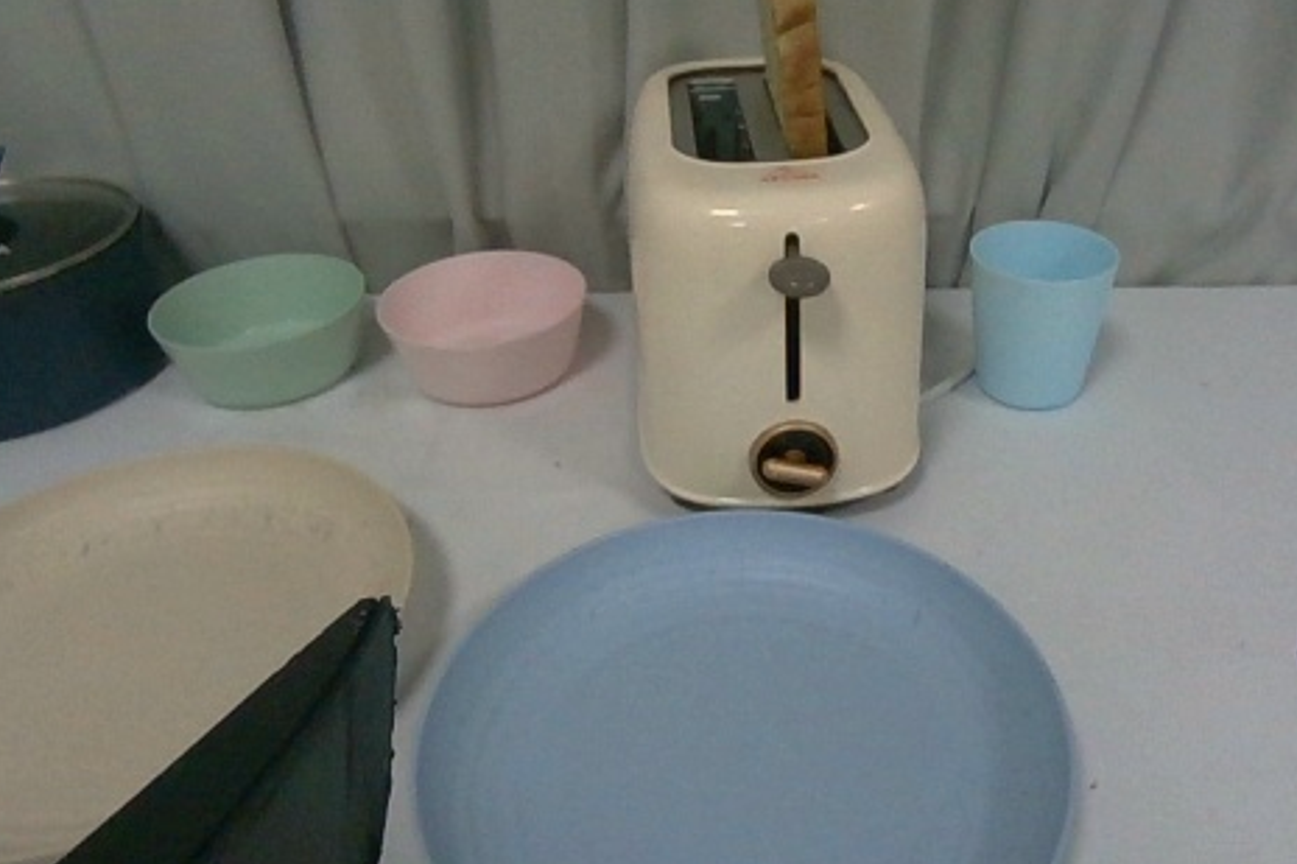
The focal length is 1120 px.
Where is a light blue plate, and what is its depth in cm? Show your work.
Location: (744, 759)
Opposite edges: (417, 763), (1074, 763)
Apparent span = 1074 - 417 = 657 px
True span ≈ 22.4 cm
Distance from the camera = focal length · true span / apparent span = 1120 · 22.4 / 657 = 38.2 cm
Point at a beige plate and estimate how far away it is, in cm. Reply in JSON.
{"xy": [90, 636], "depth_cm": 46.0}
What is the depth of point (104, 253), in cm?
59.9
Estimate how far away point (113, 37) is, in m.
0.619
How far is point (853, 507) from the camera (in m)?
0.530
